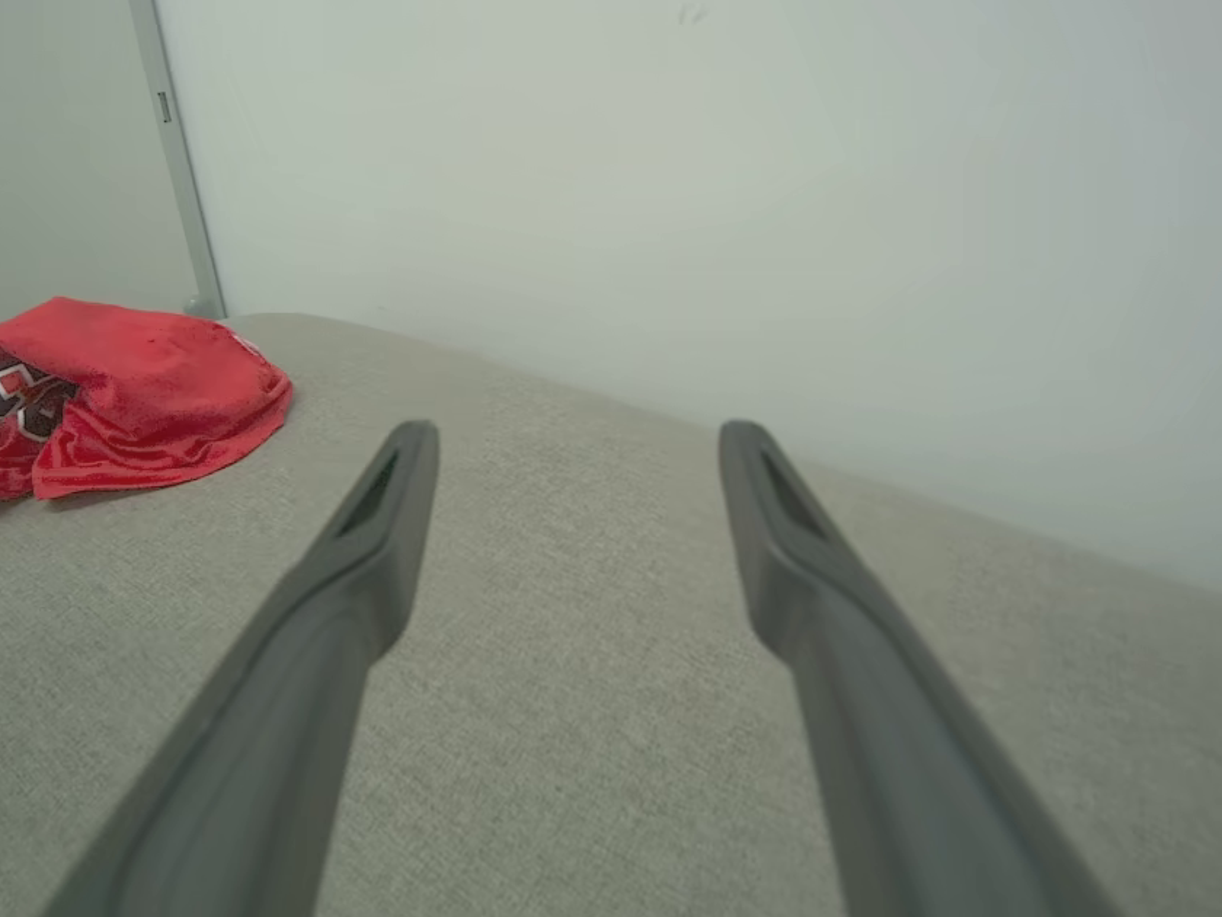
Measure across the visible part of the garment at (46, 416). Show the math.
Real span: about 10.2 cm
Endpoints: (17, 314), (70, 496)
Apparent span = sqrt((70 - 17)^2 + (496 - 314)^2) = 190 px
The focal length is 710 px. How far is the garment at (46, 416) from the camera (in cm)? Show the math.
Distance from the camera = focal length * real span / apparent span = 710 * 10.2 / 190 = 38.1 cm
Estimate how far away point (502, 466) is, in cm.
41.8
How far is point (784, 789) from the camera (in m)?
0.243
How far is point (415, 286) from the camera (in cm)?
79.9
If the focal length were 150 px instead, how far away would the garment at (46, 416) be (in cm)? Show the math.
Distance from the camera = focal length * real span / apparent span = 150 * 10.2 / 190 = 8.1 cm
